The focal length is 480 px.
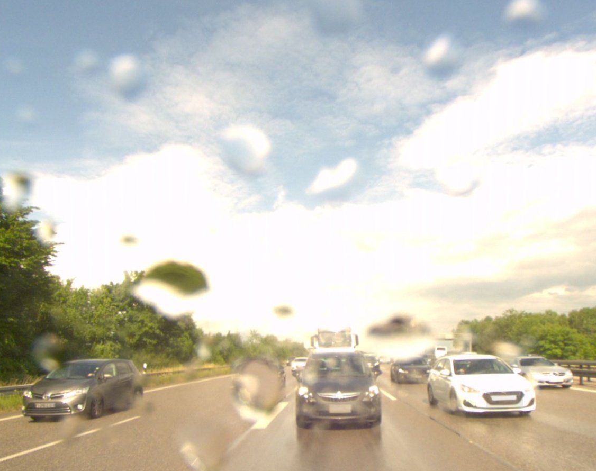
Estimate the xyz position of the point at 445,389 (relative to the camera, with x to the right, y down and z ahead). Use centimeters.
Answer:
(373, 383, 1156)

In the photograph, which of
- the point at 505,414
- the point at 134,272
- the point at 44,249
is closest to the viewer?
the point at 505,414

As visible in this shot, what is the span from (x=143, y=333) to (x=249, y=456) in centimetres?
3243

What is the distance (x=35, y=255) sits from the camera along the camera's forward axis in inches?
807

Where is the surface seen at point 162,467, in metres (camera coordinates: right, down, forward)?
(-2.09, 3.51, 6.80)

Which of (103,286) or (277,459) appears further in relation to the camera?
(103,286)

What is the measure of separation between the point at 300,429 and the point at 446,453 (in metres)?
3.61

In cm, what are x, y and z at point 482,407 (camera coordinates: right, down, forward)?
(433, 394, 1060)

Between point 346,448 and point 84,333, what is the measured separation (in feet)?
77.6

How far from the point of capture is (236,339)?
73713 mm

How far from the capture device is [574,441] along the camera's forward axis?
25.4 ft

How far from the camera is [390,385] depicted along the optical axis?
75.1 feet

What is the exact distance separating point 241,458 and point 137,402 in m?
8.71

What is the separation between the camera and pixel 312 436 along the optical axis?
29.8 ft

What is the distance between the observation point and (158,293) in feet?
129

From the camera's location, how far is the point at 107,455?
7657mm

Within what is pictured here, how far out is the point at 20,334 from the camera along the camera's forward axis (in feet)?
71.4

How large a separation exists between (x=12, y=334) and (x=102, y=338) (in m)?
15.7

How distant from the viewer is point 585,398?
14583 millimetres

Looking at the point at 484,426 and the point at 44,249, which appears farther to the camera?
the point at 44,249

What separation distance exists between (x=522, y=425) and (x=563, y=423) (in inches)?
34.3

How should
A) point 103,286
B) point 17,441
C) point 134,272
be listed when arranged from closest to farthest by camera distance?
point 17,441 → point 103,286 → point 134,272

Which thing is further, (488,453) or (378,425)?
(378,425)
